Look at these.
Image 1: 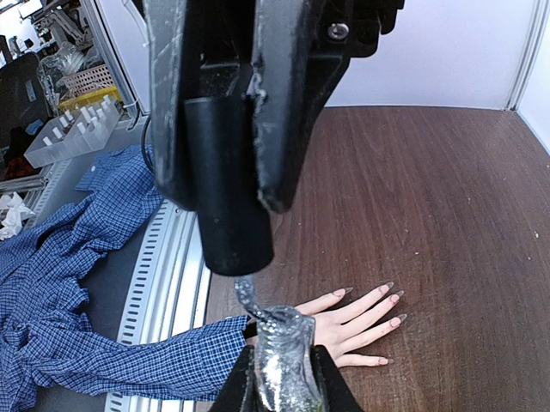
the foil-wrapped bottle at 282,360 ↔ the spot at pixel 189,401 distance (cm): 31.0
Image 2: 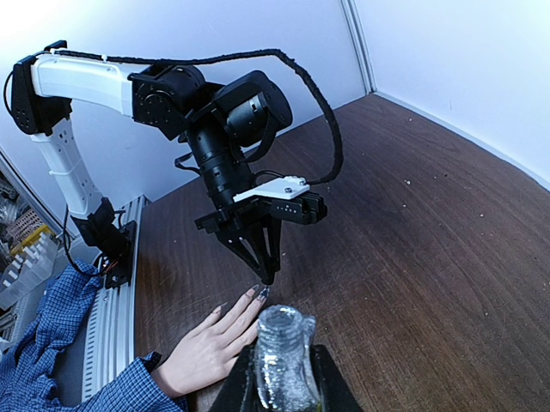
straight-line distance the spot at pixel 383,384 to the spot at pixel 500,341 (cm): 14.0
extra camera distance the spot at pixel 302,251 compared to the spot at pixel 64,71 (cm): 16.9
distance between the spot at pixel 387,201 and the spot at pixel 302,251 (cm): 15.7
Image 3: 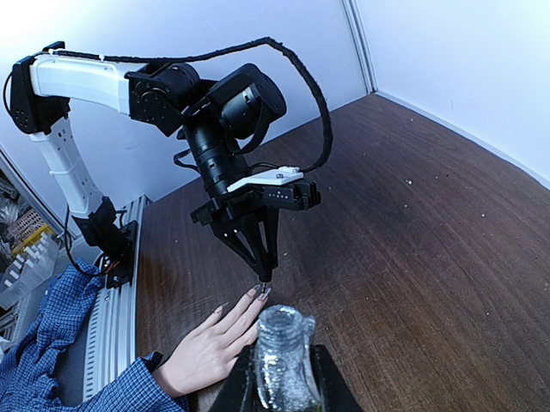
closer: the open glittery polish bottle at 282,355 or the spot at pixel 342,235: open glittery polish bottle at 282,355
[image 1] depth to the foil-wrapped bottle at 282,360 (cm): 7.0
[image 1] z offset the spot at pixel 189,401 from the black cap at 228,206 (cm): 23.1
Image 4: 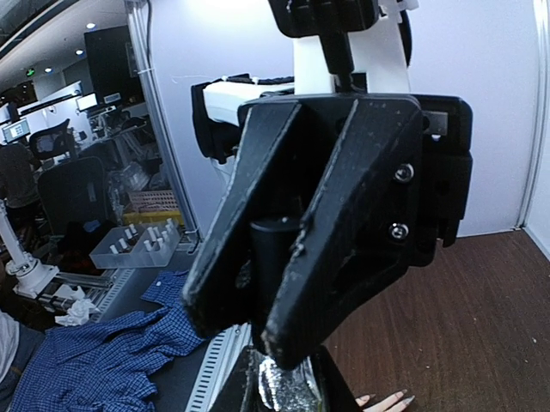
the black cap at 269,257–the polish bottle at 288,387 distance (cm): 3.7
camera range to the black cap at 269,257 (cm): 6.0
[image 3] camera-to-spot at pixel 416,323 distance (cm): 29.1
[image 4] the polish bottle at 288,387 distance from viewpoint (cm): 6.5
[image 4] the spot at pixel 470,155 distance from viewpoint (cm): 9.3
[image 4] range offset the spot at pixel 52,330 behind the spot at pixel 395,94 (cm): 47.1
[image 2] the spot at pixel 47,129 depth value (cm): 33.7
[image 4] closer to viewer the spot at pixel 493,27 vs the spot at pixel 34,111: spot at pixel 493,27
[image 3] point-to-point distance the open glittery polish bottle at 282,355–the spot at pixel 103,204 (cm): 55.8
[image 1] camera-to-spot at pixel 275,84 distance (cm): 4.8
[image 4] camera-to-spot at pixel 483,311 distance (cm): 46.9
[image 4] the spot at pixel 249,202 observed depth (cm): 6.9
